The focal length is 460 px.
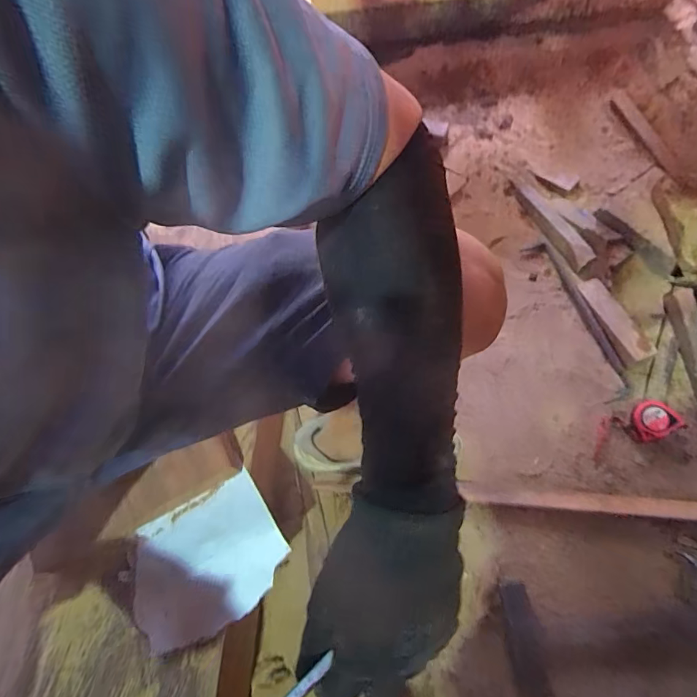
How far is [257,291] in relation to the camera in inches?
15.67

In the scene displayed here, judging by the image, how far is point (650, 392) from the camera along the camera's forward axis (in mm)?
771

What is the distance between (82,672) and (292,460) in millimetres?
371

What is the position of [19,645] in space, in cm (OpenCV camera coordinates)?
(-39.0, 35.8, 54.3)

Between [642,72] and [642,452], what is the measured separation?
0.891 metres

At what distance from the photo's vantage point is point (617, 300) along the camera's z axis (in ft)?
2.766

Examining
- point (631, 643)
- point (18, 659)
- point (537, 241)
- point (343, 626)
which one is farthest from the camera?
point (537, 241)

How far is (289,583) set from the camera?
0.673 metres

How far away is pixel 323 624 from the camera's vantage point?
262 mm

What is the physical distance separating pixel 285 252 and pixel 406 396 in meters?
0.178

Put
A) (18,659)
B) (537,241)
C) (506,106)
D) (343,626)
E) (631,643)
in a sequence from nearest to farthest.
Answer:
(343,626), (18,659), (631,643), (537,241), (506,106)

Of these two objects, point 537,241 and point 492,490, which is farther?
point 537,241

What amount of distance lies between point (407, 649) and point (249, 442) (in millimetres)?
430

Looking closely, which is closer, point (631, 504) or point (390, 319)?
point (390, 319)

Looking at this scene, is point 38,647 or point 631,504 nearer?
point 38,647

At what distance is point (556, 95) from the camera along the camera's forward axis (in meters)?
1.125

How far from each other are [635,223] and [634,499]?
529mm

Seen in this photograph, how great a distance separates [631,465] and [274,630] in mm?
636

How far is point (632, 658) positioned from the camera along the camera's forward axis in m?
0.601

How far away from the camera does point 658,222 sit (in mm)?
873

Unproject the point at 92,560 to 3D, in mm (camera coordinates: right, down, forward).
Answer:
(-312, 265, 565)

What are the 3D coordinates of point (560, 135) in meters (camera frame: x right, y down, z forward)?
(0.488, -0.477, 1.063)

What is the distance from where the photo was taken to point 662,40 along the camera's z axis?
3.381 ft
